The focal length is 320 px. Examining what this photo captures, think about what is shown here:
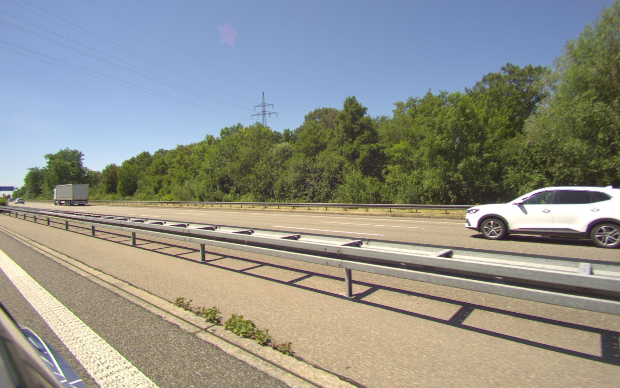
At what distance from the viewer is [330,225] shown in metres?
15.8

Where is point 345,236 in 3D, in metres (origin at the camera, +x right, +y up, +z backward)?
(1.41, -1.48, -11.19)

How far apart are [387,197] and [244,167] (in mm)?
28372

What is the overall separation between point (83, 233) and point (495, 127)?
28575 millimetres

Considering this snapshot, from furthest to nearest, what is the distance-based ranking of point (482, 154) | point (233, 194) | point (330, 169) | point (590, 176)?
point (233, 194) > point (330, 169) > point (482, 154) > point (590, 176)

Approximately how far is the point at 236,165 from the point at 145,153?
1630 inches

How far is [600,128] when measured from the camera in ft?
60.0

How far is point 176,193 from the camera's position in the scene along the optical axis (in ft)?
164

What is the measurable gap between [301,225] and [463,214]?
11352 millimetres

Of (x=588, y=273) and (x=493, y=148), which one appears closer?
(x=588, y=273)

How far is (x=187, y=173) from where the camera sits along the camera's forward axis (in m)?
52.9

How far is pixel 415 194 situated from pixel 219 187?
27.8m

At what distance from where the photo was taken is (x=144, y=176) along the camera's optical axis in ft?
224

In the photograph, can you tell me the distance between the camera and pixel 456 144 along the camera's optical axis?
76.5 feet

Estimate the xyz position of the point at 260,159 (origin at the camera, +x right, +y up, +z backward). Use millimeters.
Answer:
(-7014, 5021, -50333)

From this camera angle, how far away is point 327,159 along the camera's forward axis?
107ft

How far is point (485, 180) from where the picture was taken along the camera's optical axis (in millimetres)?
21603

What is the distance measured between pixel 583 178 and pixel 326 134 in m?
24.9

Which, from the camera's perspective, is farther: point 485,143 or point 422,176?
point 422,176

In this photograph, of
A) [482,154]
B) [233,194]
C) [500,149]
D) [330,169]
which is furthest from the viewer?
[233,194]

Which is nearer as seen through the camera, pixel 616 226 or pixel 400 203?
pixel 616 226

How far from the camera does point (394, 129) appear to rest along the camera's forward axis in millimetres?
31470

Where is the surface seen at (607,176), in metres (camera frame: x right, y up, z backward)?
(17.26, 0.92, -18.42)
